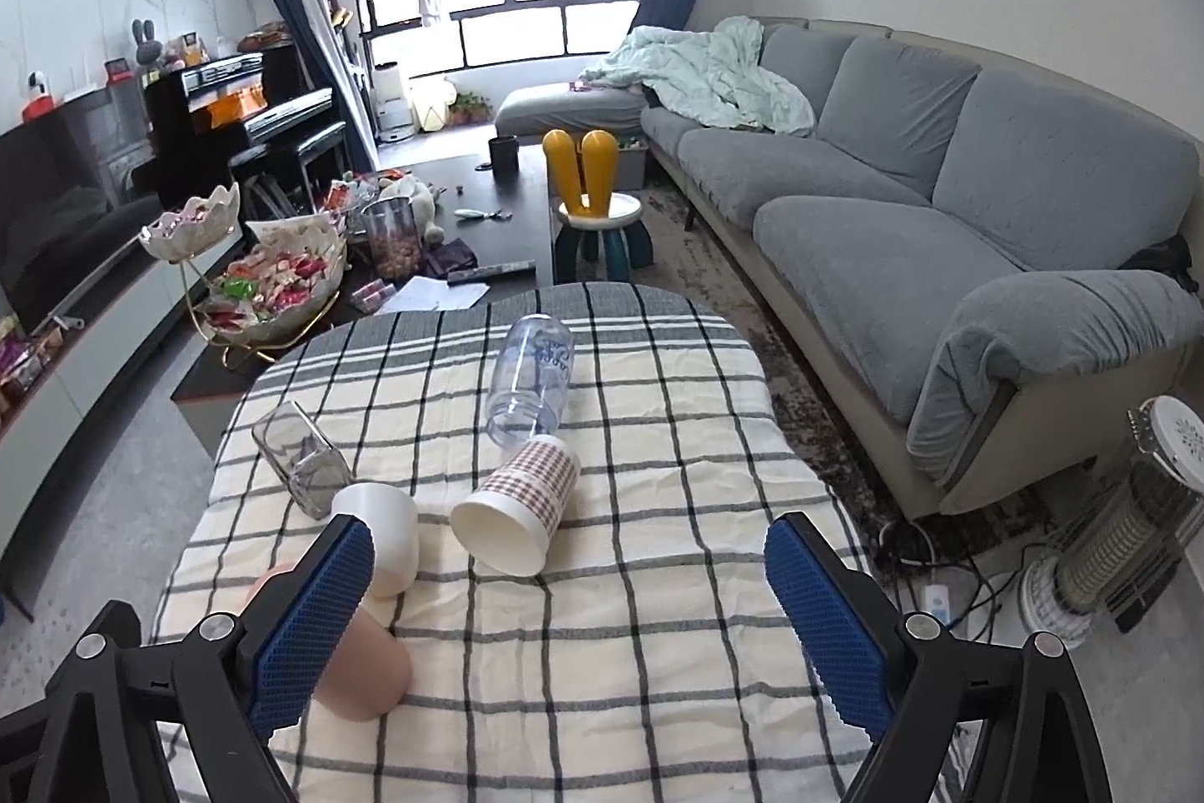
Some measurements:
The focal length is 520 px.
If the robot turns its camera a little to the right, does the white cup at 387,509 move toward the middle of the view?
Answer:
No
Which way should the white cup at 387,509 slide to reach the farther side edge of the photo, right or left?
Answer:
Right
